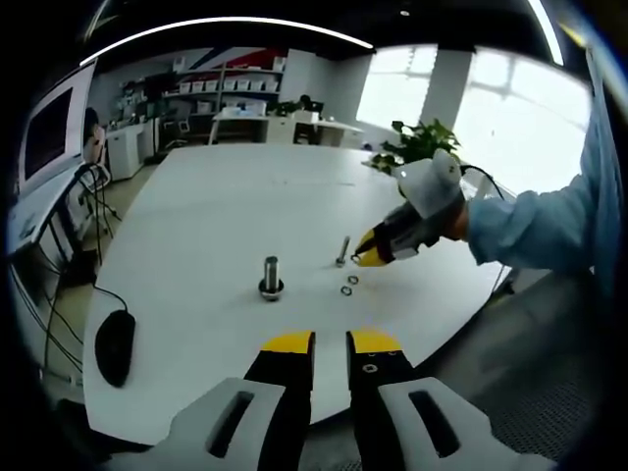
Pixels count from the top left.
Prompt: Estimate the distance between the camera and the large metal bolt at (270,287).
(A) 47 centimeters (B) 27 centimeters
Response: B

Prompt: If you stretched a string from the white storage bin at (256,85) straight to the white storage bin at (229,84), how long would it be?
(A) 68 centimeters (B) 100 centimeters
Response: A

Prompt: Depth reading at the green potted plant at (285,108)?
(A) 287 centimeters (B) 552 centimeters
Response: A

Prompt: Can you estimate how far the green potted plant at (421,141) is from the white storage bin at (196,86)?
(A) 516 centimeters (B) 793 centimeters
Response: A

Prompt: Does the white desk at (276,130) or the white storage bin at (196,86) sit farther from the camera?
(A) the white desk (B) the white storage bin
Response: B

